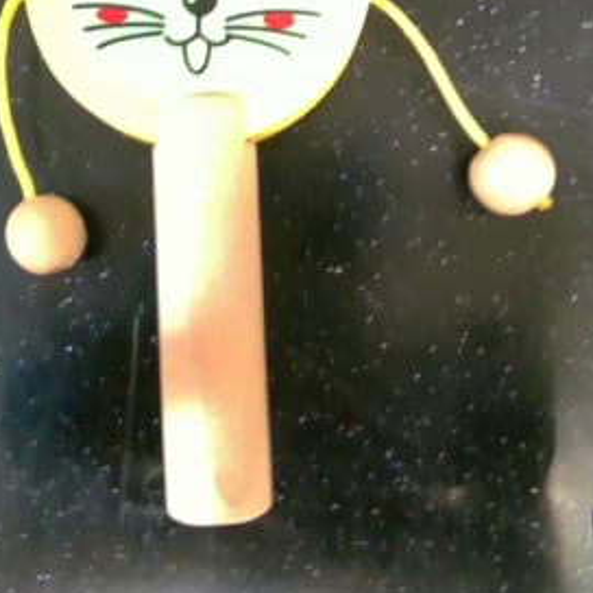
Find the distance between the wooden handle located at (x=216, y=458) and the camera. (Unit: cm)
9.1
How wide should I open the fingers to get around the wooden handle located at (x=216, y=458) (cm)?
1.4
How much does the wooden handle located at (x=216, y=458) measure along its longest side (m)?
0.055
